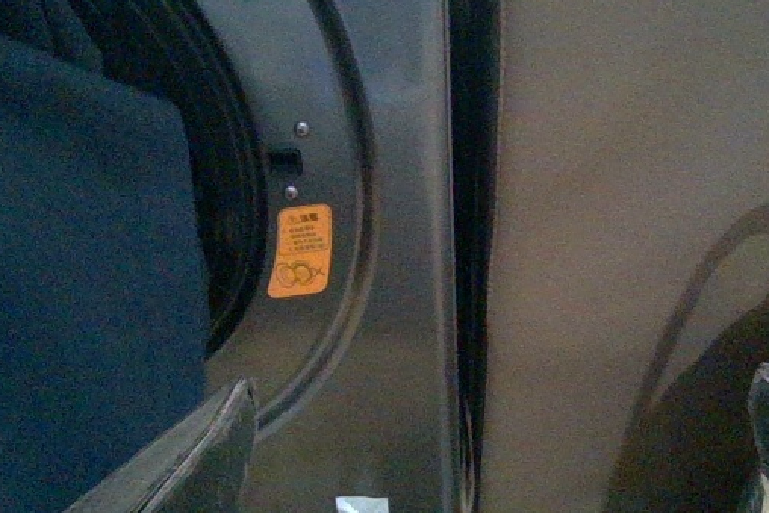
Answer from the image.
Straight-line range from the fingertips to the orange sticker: 27.4 cm.
